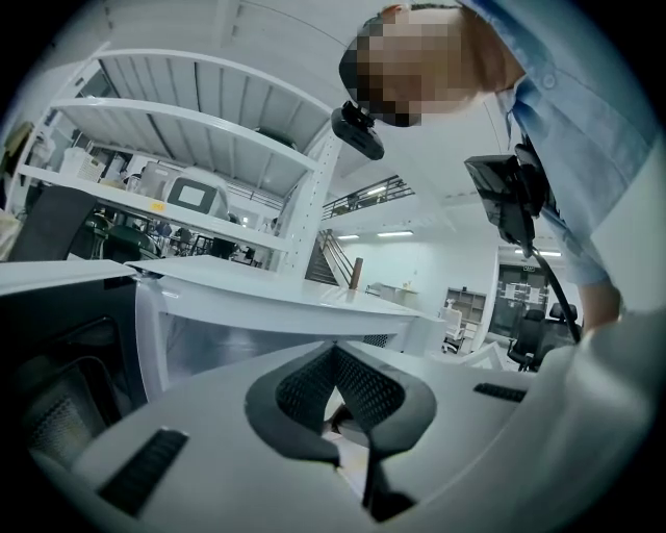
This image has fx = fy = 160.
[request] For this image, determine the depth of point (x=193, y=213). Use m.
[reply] Along the camera's viewing axis, point (x=193, y=213) is 0.451 m out.
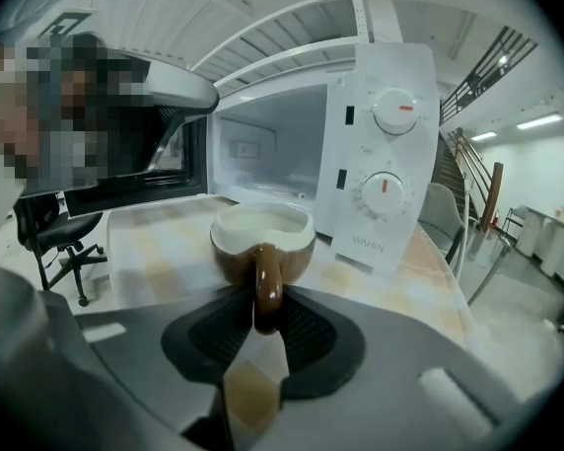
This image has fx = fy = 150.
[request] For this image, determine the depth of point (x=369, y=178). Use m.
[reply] Along the camera's viewing axis, point (x=369, y=178) is 0.132 m out.
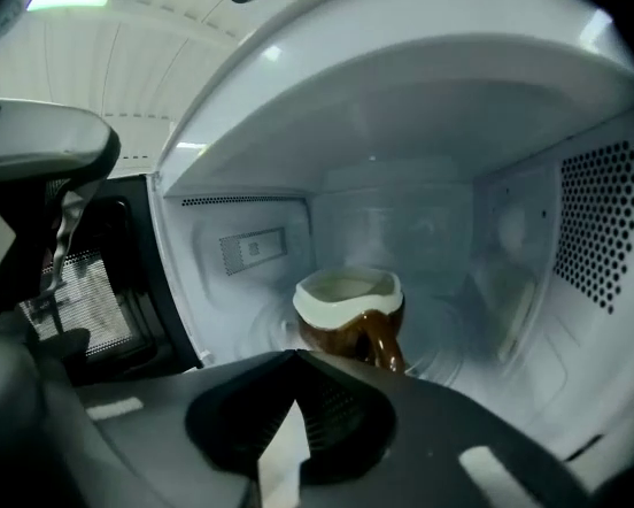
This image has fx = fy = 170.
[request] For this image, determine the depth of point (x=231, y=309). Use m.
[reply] Along the camera's viewing axis, point (x=231, y=309) is 0.209 m out.
